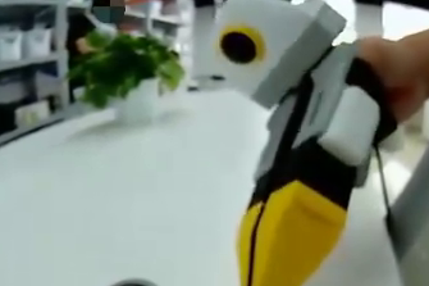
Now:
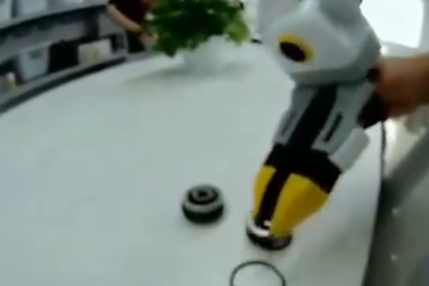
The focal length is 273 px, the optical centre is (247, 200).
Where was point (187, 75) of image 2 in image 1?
[122, 127]
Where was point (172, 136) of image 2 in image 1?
[94, 201]
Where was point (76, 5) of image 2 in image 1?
[12, 64]
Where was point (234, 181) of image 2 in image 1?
[181, 260]
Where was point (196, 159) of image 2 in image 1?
[124, 231]
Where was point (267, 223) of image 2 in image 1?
out of view
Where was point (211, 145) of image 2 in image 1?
[145, 208]
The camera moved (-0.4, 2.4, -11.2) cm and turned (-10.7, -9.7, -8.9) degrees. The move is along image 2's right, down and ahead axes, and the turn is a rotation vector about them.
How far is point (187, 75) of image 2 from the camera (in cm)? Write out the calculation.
Same point in image 1: (122, 127)
Lens distortion: too large to triangulate
Depth by eye ≈ 80.8 cm
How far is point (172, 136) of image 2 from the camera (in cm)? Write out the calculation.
Same point in image 1: (94, 201)
Lens distortion: too large to triangulate
Depth by eye ≈ 42.1 cm
